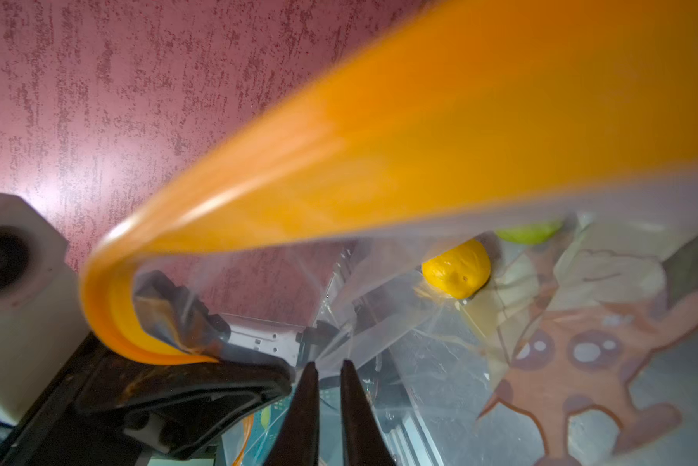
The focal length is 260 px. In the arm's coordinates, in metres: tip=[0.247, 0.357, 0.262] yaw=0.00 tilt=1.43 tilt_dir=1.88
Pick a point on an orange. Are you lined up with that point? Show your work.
Orange: pixel (457, 272)
Spot straight below the gripper: (679, 434)
Offset right in the image ≈ -0.069 m
Offset up in the image ≈ 0.146 m
Image right, in the arm's axes = (cos(yaw), sin(yaw)) = (cos(0.00), sin(0.00)) = (1.000, 0.000)
Image up, in the arm's axes = (-sin(yaw), cos(yaw)) = (0.000, 1.000)
Move = offset right × image right + offset up × image up = -0.069 × (1.000, 0.000) + 0.146 × (0.000, 1.000) = (-0.069, 0.146) m
Target = tip + move = (0.247, 0.357) + (-0.069, 0.146) = (0.178, 0.503) m
Length of the move = √((-0.069)² + 0.146²) = 0.161 m
Lined up (within 0.02 m)? 0.161 ≥ 0.02, so no
